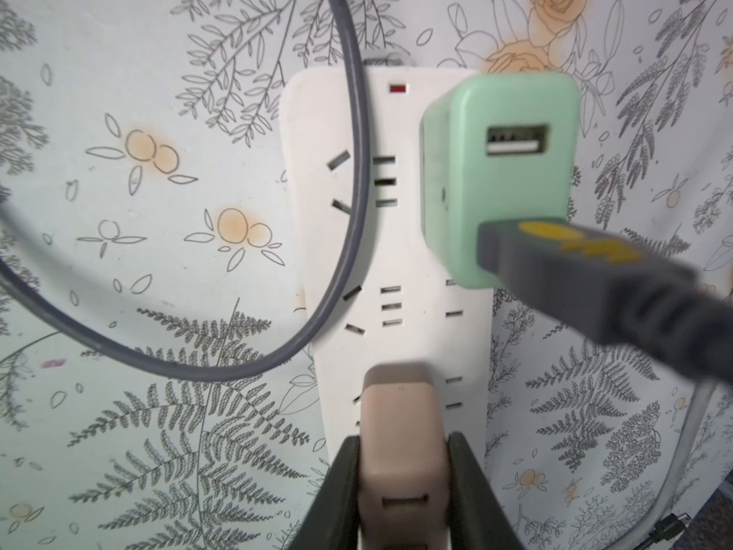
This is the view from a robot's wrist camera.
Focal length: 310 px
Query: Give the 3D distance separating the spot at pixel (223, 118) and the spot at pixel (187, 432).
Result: approx. 132 millimeters
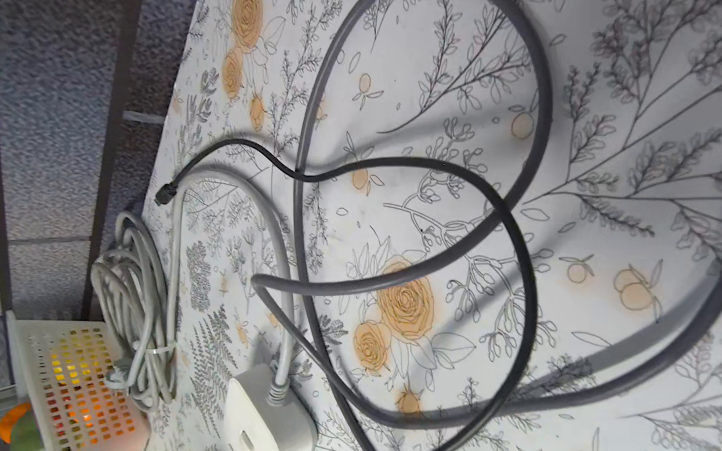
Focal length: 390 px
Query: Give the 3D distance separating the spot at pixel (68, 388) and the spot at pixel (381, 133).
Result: approx. 601 millimeters
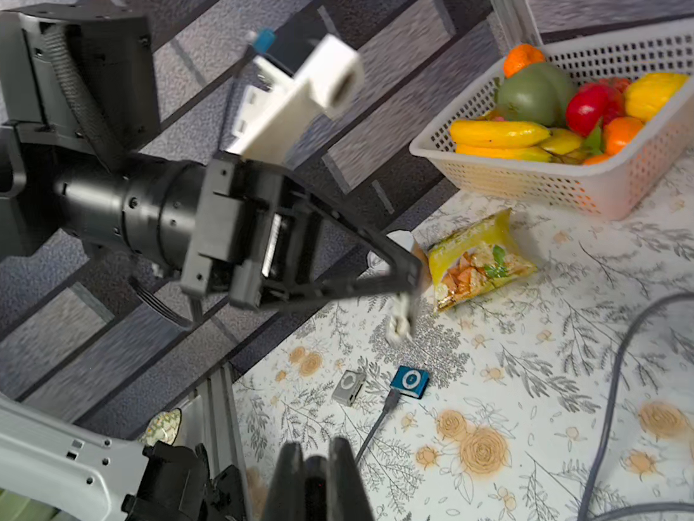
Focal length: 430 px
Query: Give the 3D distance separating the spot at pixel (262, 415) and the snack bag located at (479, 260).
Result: approx. 360 millimeters
